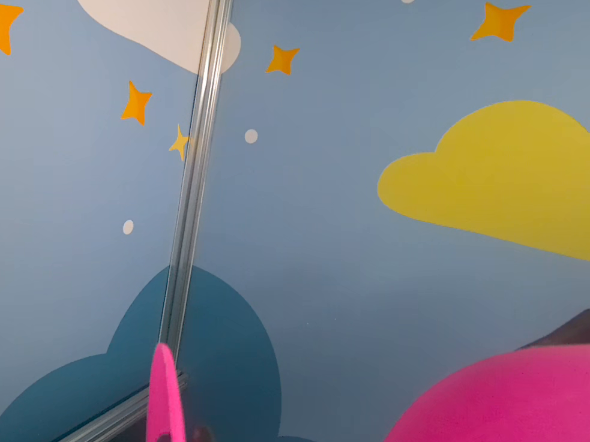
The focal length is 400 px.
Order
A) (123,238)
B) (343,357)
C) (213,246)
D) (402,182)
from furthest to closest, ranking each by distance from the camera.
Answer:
1. (213,246)
2. (343,357)
3. (402,182)
4. (123,238)

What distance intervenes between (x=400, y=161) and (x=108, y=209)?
457mm

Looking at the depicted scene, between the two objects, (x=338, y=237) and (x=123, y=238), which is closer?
(x=123, y=238)

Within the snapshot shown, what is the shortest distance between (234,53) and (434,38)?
320 millimetres

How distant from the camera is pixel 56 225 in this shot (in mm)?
494

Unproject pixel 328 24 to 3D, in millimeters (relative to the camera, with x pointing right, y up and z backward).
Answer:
(45, 299, -703)

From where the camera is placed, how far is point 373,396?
0.723 metres

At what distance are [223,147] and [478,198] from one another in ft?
1.341

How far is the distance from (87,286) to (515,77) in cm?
66.4

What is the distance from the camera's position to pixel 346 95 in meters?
0.704

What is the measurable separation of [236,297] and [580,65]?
1.890 feet

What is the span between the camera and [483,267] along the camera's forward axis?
0.668 meters

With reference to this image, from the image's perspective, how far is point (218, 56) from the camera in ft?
2.458

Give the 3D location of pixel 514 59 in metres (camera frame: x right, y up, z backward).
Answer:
(0.271, 0.200, -0.642)

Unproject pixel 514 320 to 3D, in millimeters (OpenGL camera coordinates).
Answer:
(281, -126, -663)

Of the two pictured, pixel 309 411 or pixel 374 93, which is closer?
pixel 374 93

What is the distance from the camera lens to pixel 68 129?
18.93 inches

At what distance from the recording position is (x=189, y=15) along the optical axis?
68.0 cm

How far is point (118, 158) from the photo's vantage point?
585 millimetres

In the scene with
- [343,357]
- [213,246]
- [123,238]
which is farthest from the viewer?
[213,246]

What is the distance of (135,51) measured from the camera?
573 mm

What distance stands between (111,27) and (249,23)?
11.55 inches

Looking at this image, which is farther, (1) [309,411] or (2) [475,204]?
(1) [309,411]
